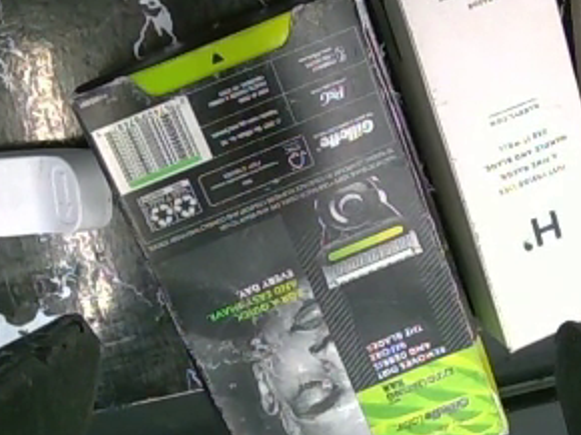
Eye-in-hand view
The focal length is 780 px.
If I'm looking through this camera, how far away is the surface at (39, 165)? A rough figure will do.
286mm from the camera.

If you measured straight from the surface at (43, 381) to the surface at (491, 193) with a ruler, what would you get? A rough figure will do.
The distance is about 206mm.

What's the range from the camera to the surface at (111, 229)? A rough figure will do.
About 316mm from the camera.

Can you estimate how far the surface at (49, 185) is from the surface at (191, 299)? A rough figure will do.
Around 68mm.

